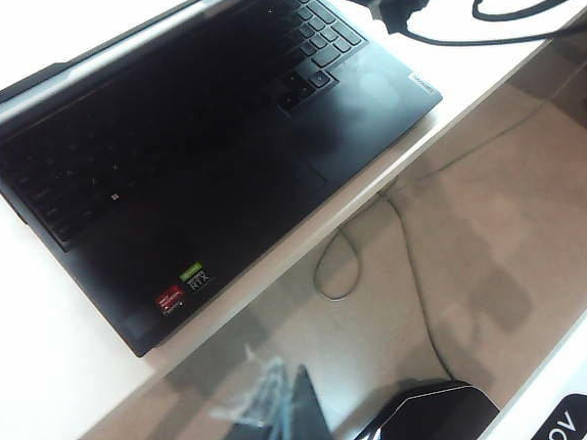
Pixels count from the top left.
**Question:** In 3D, how far are the fingertips from the keypad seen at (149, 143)? (in cm) No need to be exact. Write numbers in words.
**Answer:** thirty-five centimetres

**Question:** What's the left-right separation from the fingertips to the touchpad? (in cm) No need to be exact. Write numbers in words.
**Answer:** left six centimetres

**Question:** How far ahead of the fingertips, along the gripper's axis, is the touchpad? (in cm) No need to be exact. Write numbers in words.
**Answer:** twenty-eight centimetres

